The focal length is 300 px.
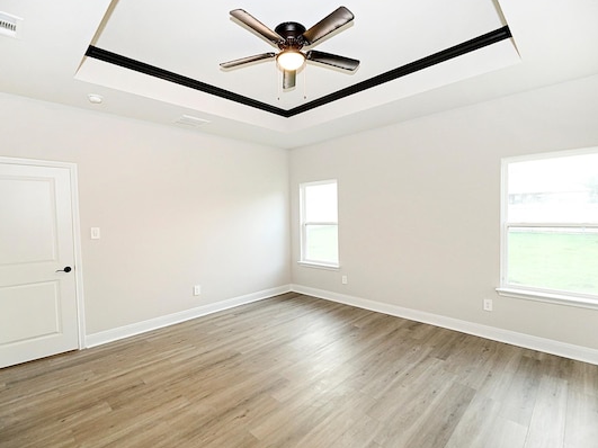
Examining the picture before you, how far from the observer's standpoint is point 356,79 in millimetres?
3398

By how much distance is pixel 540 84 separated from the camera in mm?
2996

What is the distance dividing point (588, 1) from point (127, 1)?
304 centimetres

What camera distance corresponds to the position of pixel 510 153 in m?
3.25

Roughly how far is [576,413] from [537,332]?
111 cm

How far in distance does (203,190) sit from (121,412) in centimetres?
292

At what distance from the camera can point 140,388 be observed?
2581mm

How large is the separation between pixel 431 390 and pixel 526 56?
288 centimetres

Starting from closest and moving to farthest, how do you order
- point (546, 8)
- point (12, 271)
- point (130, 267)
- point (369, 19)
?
1. point (546, 8)
2. point (369, 19)
3. point (12, 271)
4. point (130, 267)

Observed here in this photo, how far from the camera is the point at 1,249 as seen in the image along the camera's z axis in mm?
2938

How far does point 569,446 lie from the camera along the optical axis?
6.21 feet

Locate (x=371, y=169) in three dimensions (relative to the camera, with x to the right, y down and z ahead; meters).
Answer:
(1.09, -0.83, 4.49)

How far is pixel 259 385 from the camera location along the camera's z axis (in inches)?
102

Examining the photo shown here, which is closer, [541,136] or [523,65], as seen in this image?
[523,65]

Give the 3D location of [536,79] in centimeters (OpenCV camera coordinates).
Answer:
(228, -139, 287)

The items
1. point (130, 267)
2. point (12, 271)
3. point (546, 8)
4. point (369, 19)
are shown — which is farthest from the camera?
point (130, 267)

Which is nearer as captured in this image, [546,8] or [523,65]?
[546,8]

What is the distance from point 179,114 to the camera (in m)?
3.61

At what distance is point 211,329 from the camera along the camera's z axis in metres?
3.88

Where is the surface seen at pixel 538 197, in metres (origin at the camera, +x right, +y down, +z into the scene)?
(2.55, -0.28, 3.18)

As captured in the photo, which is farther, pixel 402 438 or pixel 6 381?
pixel 6 381

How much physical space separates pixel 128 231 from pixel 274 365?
2.43 m

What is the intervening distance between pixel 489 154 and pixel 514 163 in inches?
10.4
